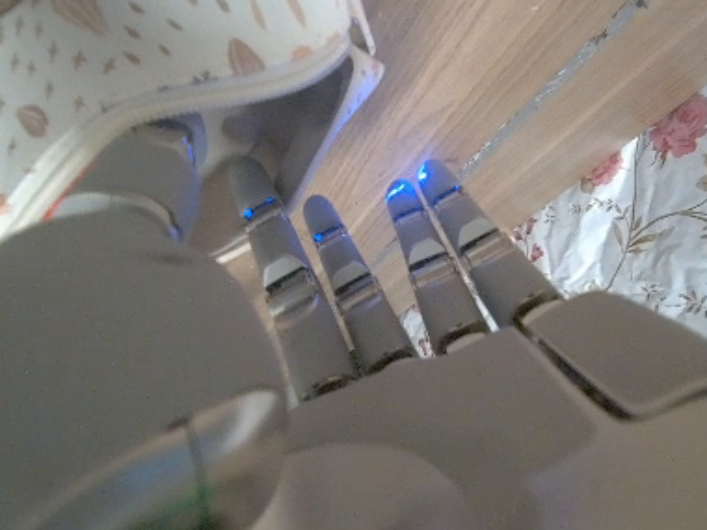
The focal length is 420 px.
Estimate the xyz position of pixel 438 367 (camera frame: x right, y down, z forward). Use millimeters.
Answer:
(15, 16, 72)

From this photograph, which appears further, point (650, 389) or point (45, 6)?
point (45, 6)

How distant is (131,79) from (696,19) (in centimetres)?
35.7

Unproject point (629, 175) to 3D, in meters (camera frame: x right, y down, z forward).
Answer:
(0.328, -0.097, 0.466)

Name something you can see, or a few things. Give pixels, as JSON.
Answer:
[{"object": "bag", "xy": [23, 123]}]

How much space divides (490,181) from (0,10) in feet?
1.126

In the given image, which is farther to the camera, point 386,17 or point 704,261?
point 704,261

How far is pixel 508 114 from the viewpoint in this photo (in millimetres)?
280

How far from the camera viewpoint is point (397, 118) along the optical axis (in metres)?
0.233

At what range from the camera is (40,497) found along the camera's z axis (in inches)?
1.61

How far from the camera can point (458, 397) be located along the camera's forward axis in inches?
2.61

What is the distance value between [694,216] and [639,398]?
48.3cm

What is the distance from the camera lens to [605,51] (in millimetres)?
258

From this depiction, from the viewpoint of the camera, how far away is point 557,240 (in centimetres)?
54.7

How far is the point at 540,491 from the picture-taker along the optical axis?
2.08 inches

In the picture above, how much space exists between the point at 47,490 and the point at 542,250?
0.603 metres

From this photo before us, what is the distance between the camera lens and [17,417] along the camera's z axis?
0.142ft
